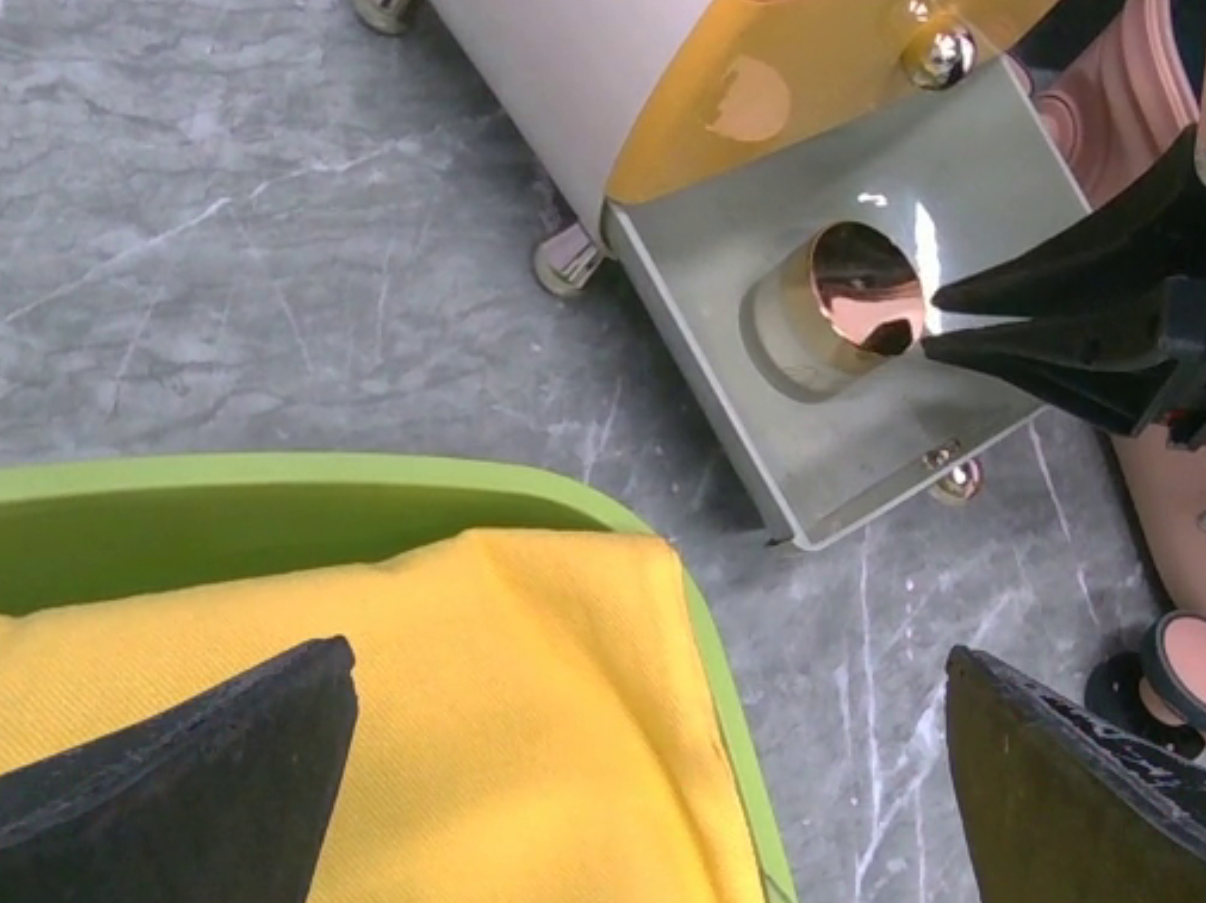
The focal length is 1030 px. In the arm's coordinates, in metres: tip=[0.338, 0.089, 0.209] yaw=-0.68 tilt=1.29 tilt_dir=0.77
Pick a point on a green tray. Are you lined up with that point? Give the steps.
Green tray: at (17, 539)
Going straight down, the gripper lands at: (463, 777)
Error right in the picture ≈ -0.105 m
Error up in the picture ≈ 0.045 m
Picture right, in the arm's axes = (cos(yaw), sin(yaw)) = (cos(-0.68), sin(-0.68)) = (0.778, -0.629)
Picture up, in the arm's axes = (-sin(yaw), cos(yaw)) = (0.629, 0.778)
Move = error right * picture right + error up * picture up = -0.105 * (0.778, -0.629) + 0.045 * (0.629, 0.778) = (-0.053, 0.101) m
Target = tip + move = (0.338, 0.089) + (-0.053, 0.101) = (0.285, 0.190) m
Distance to move = sqrt((-0.053)^2 + 0.101^2) = 0.114 m
Lined up (within 0.02 m)? 0.114 >= 0.02, so no
